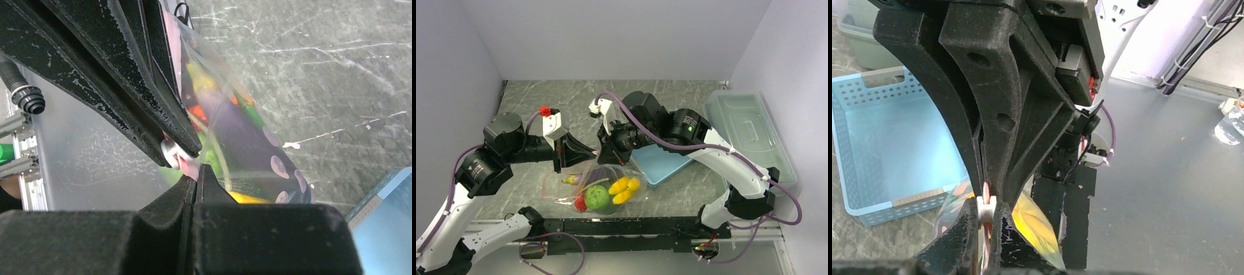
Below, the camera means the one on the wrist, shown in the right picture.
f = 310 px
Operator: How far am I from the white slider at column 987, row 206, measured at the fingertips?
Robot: 0.7 inches
